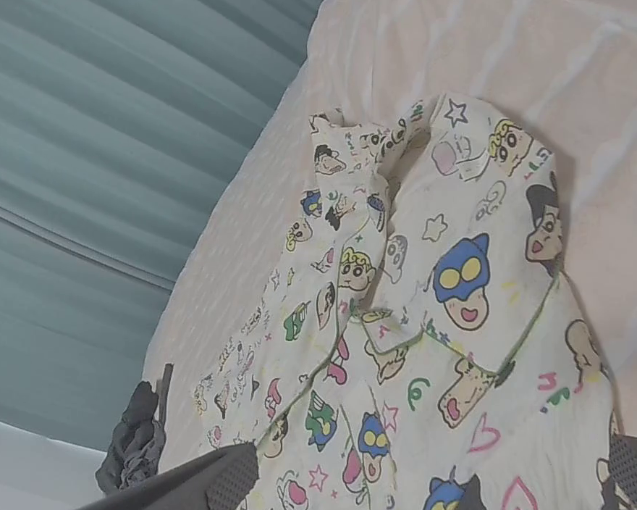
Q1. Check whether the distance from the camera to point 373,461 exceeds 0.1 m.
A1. yes

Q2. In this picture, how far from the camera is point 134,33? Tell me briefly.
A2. Estimated at 1.36 m.

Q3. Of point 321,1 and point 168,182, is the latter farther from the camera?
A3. yes

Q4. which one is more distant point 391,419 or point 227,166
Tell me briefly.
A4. Point 227,166 is more distant.

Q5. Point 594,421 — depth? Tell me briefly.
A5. It's about 0.13 m away.

